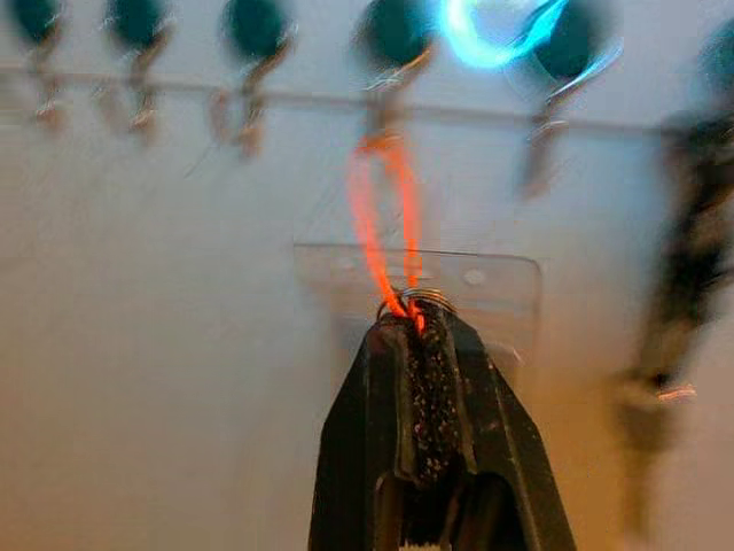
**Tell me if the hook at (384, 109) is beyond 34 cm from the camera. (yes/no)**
No

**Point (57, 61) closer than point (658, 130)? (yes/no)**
No

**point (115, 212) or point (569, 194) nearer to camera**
Point (569, 194)

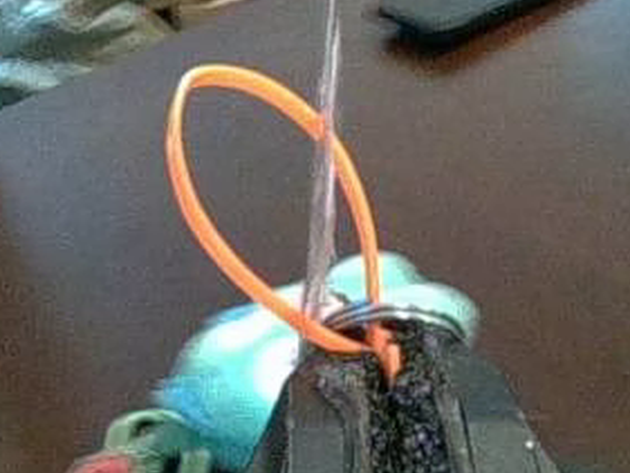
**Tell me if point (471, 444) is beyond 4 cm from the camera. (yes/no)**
Yes

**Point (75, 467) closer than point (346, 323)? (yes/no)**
No

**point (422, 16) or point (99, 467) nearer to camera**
Point (99, 467)

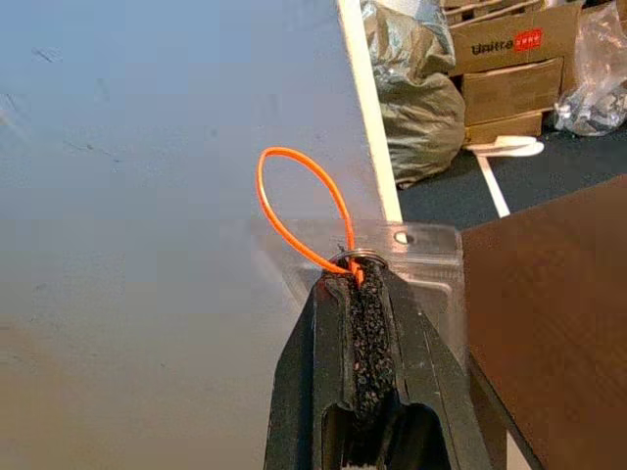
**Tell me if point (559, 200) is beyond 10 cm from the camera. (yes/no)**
Yes

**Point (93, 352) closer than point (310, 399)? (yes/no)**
No

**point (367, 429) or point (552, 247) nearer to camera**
Point (367, 429)

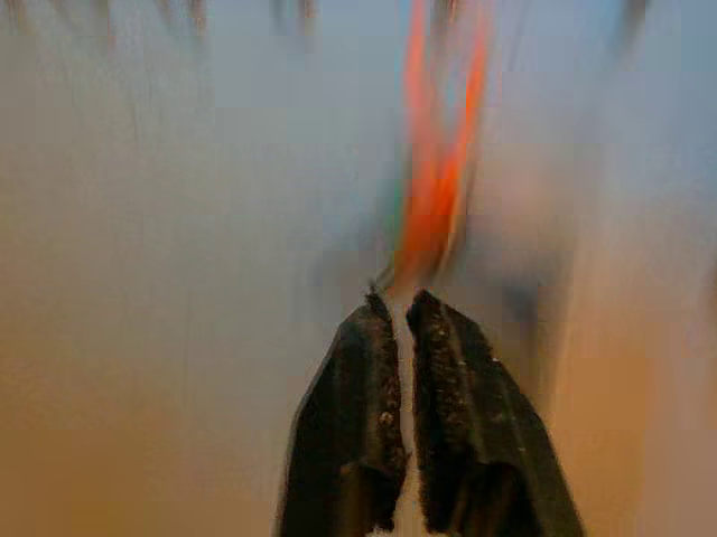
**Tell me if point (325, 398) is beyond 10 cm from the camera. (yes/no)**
No

